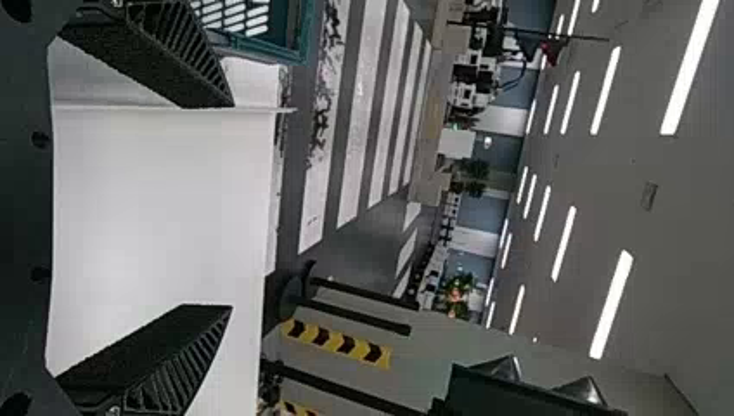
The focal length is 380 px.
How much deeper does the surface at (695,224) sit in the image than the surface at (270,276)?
1.2 ft
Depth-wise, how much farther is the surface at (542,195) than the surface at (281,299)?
20.3 ft
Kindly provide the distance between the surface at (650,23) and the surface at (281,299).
17.1 ft
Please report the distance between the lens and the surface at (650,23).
14.6 ft
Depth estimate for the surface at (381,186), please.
15.2 ft
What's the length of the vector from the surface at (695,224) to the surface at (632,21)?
12.0 ft
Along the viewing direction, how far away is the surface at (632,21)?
16.4 ft
